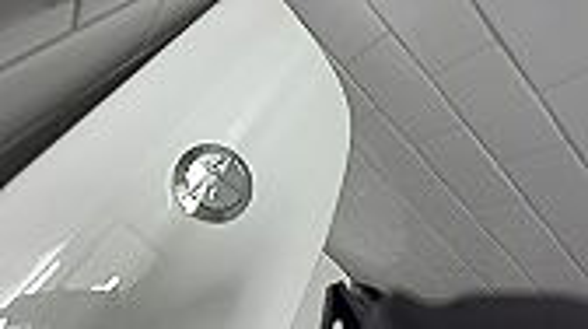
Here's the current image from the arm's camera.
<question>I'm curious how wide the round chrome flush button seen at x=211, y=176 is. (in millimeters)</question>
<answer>57 mm</answer>
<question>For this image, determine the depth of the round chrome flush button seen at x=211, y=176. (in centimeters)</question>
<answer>22.4 cm</answer>
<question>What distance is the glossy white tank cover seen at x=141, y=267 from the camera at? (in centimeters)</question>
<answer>18.5 cm</answer>
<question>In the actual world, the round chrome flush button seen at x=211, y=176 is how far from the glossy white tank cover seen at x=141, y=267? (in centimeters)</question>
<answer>7.4 cm</answer>
